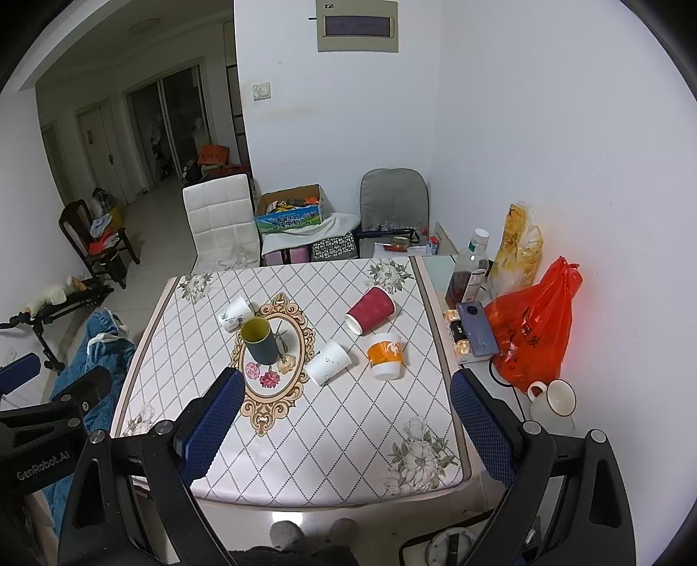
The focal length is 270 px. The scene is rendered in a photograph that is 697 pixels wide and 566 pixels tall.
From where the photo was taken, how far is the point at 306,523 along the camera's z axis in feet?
2.69

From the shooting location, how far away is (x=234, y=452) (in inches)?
17.34

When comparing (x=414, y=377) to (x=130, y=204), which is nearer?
(x=414, y=377)

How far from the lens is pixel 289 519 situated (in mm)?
828

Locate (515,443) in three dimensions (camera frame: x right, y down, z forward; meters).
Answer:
(0.054, 0.047, 0.064)

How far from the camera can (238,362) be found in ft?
1.94

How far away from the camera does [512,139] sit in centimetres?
54.5

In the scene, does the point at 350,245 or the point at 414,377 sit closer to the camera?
the point at 414,377

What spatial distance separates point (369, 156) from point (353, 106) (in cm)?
29.0

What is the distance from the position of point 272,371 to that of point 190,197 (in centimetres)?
120.2

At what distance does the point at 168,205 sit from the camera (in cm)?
297.5

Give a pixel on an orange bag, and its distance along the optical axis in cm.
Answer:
[529,328], 46.8 cm

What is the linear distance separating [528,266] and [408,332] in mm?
347

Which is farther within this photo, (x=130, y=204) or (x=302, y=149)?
(x=130, y=204)

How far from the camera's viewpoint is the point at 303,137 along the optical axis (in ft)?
3.88

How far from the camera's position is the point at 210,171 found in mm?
3314

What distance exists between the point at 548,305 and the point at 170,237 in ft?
10.20

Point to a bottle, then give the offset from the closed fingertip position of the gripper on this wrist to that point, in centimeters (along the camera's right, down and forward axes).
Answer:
(468,271), offset (29.0, -9.5, 46.5)

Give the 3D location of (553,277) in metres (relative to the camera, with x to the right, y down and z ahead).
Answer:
(0.412, -0.038, 0.418)
